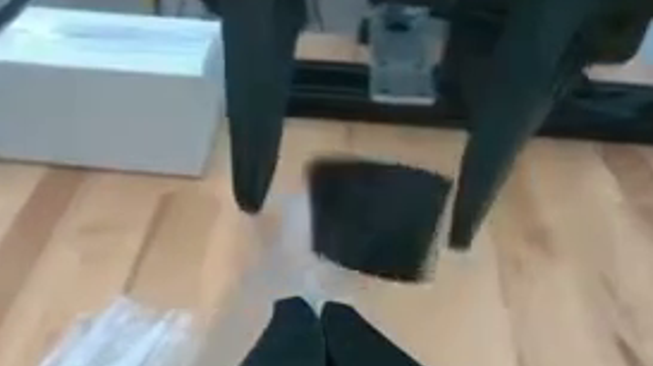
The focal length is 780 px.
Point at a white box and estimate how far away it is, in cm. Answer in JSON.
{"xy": [104, 82], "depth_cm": 51.8}
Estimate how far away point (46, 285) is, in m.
0.45
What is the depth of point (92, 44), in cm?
54.2
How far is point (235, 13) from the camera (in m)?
0.17
